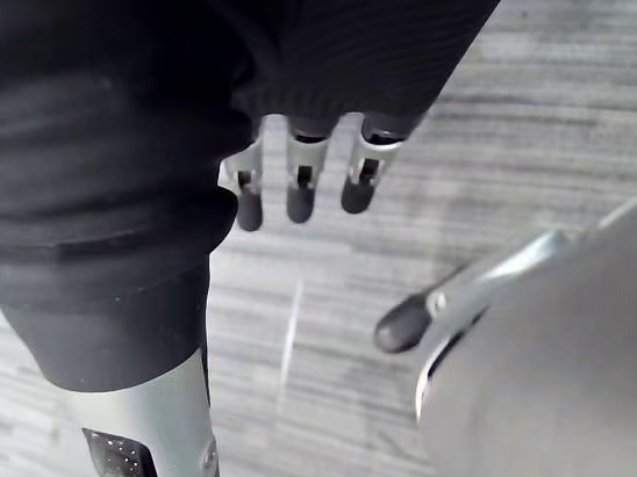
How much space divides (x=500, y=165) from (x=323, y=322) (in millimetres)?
384

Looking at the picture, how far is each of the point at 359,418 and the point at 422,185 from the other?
0.41 meters

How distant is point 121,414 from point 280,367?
0.60 m

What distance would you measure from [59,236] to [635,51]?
77.0cm

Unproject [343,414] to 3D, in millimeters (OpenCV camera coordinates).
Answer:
(43, 307, 590)

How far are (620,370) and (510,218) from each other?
50.4 cm

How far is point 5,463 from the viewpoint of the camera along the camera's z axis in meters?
0.75

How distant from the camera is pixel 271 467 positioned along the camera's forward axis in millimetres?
611

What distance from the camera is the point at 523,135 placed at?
57.9 cm

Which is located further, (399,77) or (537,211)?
(537,211)

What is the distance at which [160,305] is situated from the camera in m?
0.06

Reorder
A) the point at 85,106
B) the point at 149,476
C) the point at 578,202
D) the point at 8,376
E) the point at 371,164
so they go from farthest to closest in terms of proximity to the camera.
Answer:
the point at 8,376, the point at 578,202, the point at 371,164, the point at 149,476, the point at 85,106

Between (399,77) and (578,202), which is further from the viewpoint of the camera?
(578,202)

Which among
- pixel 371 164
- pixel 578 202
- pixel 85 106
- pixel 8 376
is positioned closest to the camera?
pixel 85 106

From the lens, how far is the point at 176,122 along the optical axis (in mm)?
47

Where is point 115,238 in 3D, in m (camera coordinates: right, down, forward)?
(-0.029, 0.000, 0.049)

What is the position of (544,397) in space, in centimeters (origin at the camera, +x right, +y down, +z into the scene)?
(8.5, 6.1, 13.4)

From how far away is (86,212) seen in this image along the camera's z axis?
0.05m

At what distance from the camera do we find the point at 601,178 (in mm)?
552

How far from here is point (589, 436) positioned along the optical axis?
114mm

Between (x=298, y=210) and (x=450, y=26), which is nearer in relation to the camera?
(x=450, y=26)

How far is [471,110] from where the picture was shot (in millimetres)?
597

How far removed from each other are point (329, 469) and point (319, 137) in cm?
63.5
